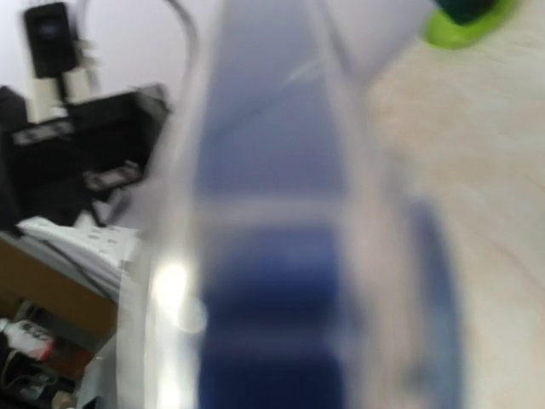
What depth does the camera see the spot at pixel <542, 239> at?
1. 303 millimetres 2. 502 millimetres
1. 303 millimetres
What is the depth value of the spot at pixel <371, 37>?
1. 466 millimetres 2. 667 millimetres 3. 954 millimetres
2. 667 millimetres
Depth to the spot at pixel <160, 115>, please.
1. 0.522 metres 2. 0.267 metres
2. 0.267 metres
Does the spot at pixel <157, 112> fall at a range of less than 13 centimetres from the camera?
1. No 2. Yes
1. No
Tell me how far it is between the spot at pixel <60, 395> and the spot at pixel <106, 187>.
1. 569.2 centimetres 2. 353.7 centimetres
2. 353.7 centimetres
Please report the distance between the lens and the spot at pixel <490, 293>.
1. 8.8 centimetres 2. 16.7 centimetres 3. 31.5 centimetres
3. 31.5 centimetres
